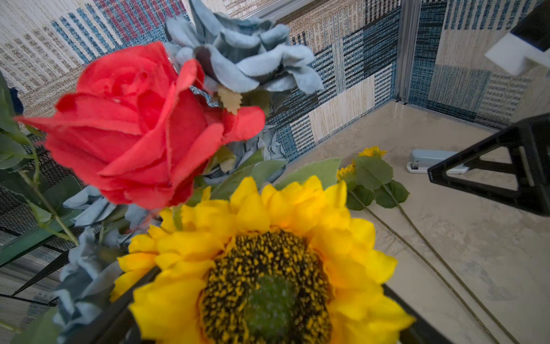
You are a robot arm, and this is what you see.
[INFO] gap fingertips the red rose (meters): 0.081
